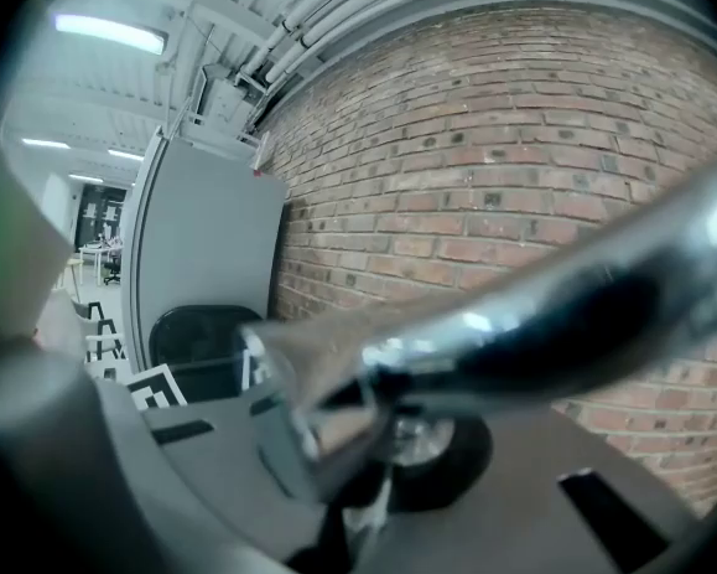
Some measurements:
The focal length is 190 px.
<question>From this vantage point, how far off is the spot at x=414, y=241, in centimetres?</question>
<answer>43.4 cm</answer>
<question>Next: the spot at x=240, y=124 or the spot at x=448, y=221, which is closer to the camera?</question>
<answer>the spot at x=448, y=221</answer>
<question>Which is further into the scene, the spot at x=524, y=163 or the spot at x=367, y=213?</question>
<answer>the spot at x=367, y=213</answer>
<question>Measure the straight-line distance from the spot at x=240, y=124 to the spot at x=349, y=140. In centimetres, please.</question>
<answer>198.5 cm</answer>
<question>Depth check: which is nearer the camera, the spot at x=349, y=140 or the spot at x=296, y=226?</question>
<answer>the spot at x=349, y=140</answer>
